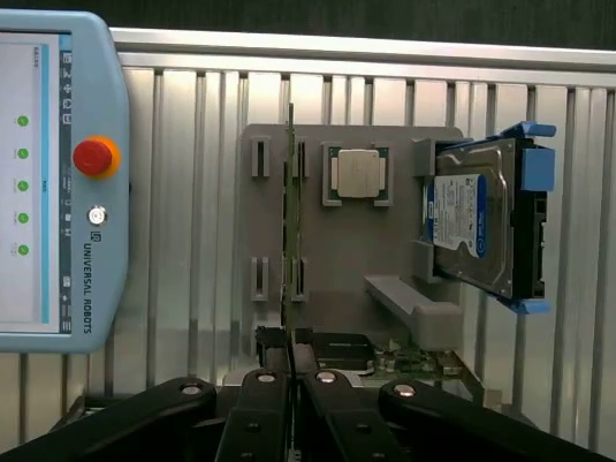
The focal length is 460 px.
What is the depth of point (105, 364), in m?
0.428
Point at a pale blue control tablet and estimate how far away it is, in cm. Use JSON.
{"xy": [13, 96], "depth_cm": 38.5}
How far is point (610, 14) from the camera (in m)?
1.304
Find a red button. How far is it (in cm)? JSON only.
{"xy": [92, 154], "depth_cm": 36.7}
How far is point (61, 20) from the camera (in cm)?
37.9
